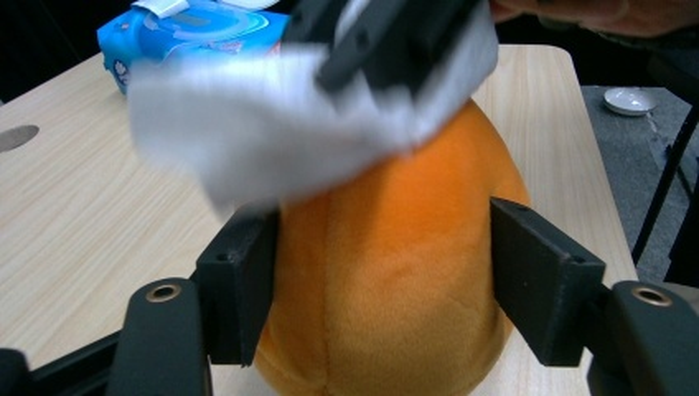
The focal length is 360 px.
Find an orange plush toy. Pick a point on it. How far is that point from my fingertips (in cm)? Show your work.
Where the fingertips would meet: at (382, 218), depth ≈ 11.2 cm
Orange plush toy: at (389, 325), depth ≈ 7.3 cm
Ahead = object depth - fingertip depth = 7.3 - 11.2 = -3.9 cm
Right of the fingertips ≈ -0.2 cm
Down from the fingertips ≈ 2.0 cm
Total distance = √(ahead² + right² + down²) = √((-3.9)² + (-0.2)² + 2.0²) = 4.4 cm
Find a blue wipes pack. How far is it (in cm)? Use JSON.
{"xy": [215, 28], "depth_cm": 31.1}
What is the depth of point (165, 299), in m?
0.061
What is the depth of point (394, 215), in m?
0.074
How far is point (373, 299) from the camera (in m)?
0.074
